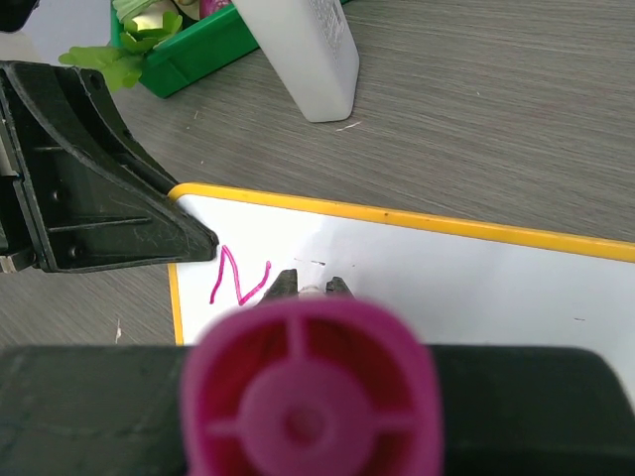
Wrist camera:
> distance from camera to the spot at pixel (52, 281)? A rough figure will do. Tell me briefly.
It's 427 mm away.
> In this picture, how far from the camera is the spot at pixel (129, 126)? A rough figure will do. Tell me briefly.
About 470 mm.
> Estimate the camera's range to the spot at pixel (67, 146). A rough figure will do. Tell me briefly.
177 mm, roughly.
